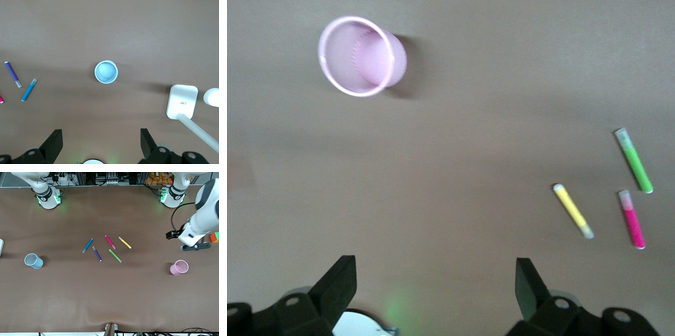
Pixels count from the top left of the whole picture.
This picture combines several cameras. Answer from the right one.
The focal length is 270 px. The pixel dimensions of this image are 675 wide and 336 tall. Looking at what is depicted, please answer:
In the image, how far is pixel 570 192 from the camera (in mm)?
485

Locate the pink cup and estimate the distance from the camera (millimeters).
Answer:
(360, 57), 406 millimeters

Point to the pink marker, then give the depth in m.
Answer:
(632, 219), 0.491 m

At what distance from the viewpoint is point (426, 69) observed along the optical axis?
16.32 inches

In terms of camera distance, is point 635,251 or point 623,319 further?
point 635,251

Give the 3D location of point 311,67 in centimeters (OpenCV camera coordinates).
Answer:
(-22.1, -16.1, 41.9)

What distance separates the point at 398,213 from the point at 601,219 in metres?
0.38

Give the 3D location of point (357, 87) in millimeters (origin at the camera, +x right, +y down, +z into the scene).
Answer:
(-132, -115, 370)

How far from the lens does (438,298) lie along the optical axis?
0.59 meters

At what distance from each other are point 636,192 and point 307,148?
0.59 m

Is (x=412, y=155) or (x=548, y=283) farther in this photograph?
(x=548, y=283)

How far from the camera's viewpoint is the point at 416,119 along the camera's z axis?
0.44 m

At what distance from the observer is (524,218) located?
0.51m

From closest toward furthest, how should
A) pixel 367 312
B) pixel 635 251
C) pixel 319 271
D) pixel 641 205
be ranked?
pixel 641 205, pixel 635 251, pixel 319 271, pixel 367 312

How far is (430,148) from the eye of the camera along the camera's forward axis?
462 mm

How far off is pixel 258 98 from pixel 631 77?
0.59 metres

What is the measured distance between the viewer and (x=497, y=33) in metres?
0.39

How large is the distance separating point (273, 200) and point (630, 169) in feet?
2.15

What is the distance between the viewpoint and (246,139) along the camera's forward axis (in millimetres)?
468
